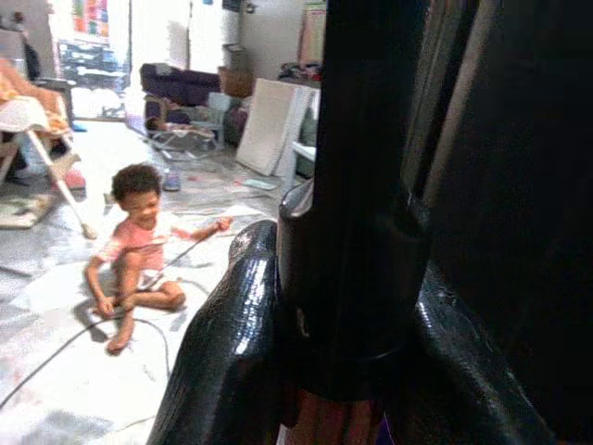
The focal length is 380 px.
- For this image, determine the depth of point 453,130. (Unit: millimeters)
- 811 mm.
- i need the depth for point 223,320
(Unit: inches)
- 2.4 in.
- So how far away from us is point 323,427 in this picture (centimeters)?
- 6.8 cm.
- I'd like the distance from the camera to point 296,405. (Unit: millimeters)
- 68 mm.
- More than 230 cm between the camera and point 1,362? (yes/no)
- No.
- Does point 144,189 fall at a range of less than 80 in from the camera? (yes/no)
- Yes.
